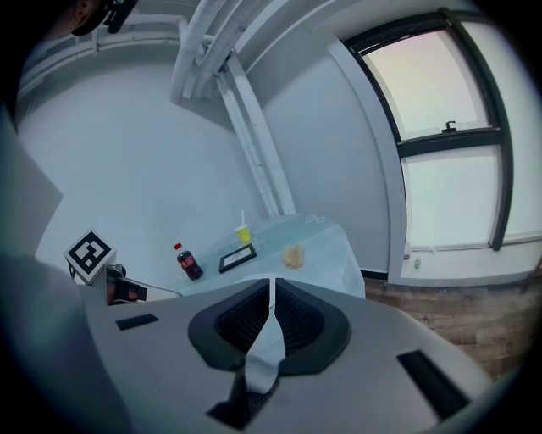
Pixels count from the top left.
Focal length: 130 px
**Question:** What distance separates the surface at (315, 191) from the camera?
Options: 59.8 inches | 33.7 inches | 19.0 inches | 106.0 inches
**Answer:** 33.7 inches

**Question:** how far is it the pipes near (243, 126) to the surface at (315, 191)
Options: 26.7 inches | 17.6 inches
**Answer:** 26.7 inches

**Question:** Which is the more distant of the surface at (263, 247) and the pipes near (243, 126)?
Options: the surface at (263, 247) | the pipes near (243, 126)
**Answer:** the pipes near (243, 126)

